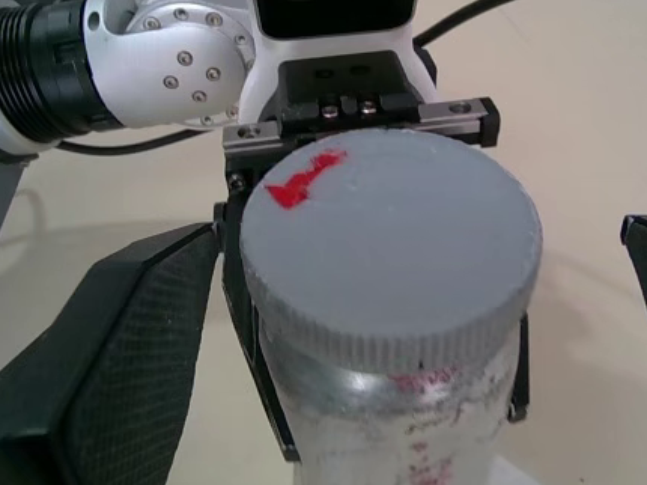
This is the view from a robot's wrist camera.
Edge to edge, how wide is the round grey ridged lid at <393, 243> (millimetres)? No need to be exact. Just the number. 43
